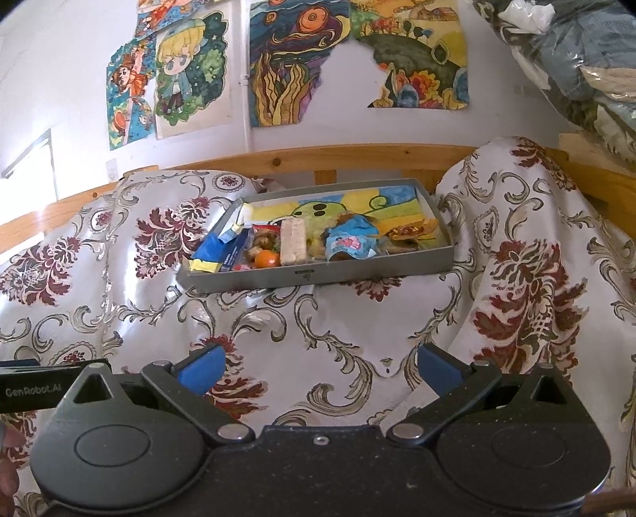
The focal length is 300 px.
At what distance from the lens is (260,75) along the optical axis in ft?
1.954

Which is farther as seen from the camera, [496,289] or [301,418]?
[496,289]

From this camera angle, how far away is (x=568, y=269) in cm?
22.2

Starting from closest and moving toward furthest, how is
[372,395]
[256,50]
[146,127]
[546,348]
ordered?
[546,348] < [372,395] < [256,50] < [146,127]

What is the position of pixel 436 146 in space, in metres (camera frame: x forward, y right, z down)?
(0.538, 0.235, -0.263)

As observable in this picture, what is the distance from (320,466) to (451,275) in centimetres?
32.2

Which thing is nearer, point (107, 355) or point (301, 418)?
point (301, 418)

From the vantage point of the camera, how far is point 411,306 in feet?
1.059

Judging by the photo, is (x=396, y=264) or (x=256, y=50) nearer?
(x=396, y=264)

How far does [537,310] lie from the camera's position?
8.00 inches

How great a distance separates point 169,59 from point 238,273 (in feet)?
2.413

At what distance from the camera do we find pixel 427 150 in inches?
21.43

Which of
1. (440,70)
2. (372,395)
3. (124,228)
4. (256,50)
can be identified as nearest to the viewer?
(372,395)

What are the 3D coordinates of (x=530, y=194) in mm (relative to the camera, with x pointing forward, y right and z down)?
(303, 268, -102)

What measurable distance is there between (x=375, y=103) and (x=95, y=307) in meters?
0.677

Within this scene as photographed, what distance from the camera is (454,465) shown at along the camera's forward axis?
4.3cm

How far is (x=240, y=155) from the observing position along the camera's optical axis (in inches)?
24.70

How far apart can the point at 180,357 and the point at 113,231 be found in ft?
0.932

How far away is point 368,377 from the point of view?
0.265 meters

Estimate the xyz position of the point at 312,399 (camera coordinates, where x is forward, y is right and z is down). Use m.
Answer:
(0.250, -0.008, 0.111)

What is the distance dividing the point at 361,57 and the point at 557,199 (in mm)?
515

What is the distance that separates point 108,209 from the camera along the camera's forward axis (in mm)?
486

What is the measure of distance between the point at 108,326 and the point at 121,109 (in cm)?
80.4
